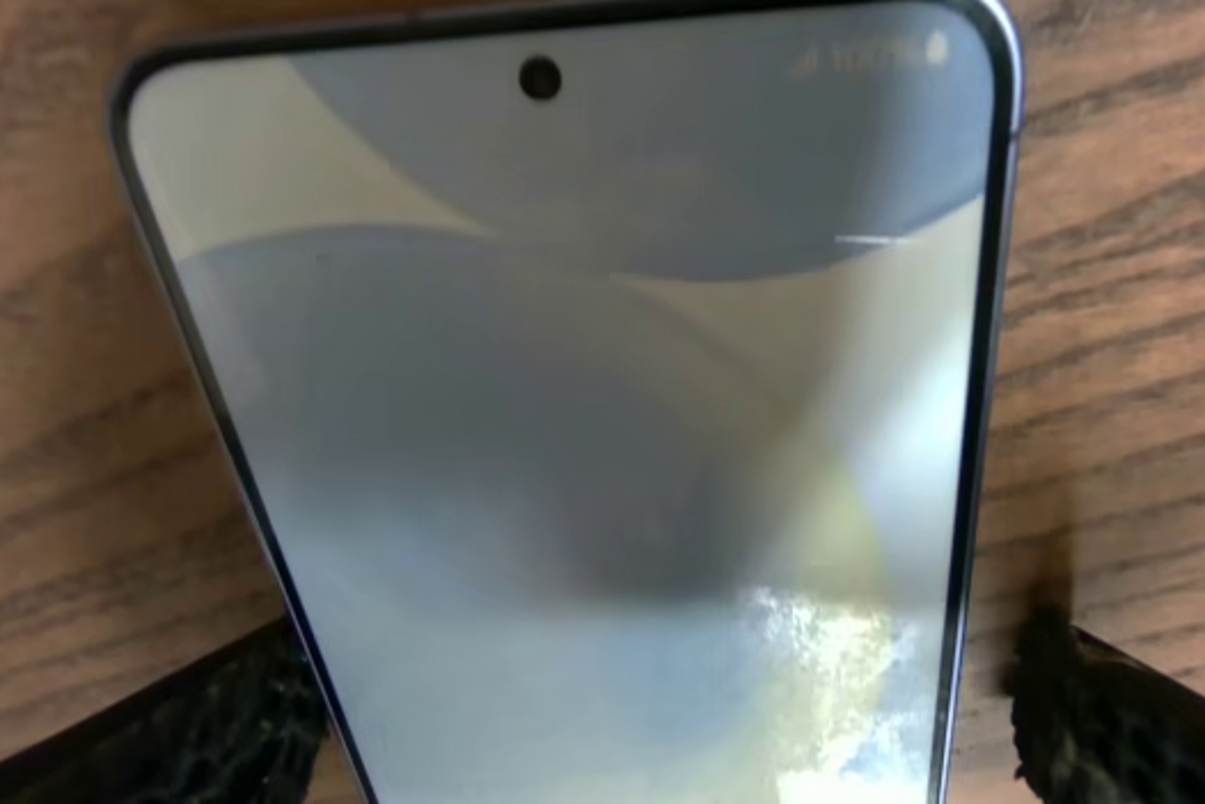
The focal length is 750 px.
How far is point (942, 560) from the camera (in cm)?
8.1
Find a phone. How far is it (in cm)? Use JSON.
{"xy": [578, 241], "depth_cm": 6.5}
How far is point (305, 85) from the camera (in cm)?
6.1
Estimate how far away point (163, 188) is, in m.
0.066
